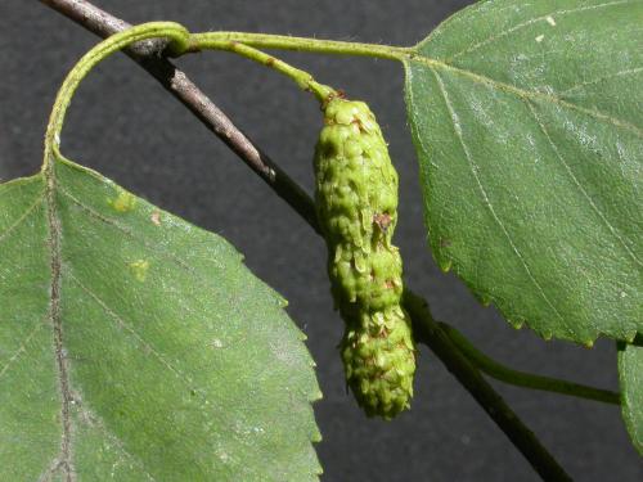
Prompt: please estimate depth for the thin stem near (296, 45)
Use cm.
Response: 12.9 cm

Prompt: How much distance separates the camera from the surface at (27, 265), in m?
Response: 0.122 m

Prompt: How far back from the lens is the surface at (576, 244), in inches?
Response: 5.0 in

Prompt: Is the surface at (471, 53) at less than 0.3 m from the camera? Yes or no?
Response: yes

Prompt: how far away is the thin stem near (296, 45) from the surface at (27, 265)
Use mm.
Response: 28 mm

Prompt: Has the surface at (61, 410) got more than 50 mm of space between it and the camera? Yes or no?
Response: yes

